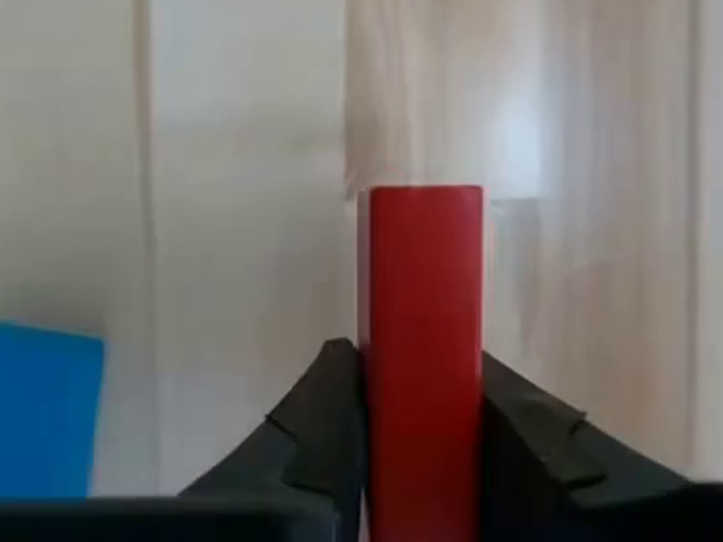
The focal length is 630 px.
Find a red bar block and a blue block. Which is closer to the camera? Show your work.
Red bar block: pixel (420, 233), depth ~ 8.2 cm
Blue block: pixel (21, 373), depth ~ 13.2 cm
Depths: 8.2 < 13.2
Closer: red bar block
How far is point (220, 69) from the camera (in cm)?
14.3
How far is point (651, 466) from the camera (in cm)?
6.5
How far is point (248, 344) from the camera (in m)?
0.144
